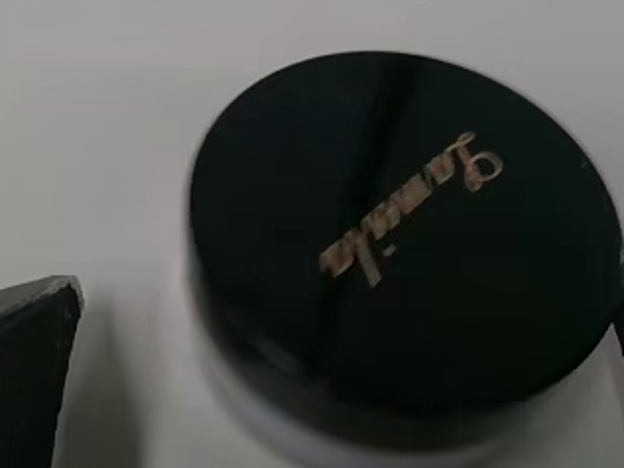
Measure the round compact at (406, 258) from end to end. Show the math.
Actual size ≈ 5.0 cm
Edges: (264, 78), (520, 403)
Size in the image = sqrt((520 - 264)^2 + (403 - 78)^2) = 414 px
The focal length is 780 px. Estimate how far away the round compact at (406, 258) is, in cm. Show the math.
Depth = focal length * actual size / size in the image = 780 * 5.0 / 414 = 9.4 cm
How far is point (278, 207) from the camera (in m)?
0.091
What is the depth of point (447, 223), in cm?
9.0
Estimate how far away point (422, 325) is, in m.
0.084
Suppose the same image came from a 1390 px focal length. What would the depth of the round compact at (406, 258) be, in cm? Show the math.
Depth = focal length * actual size / size in the image = 1390 * 5.0 / 414 = 16.8 cm
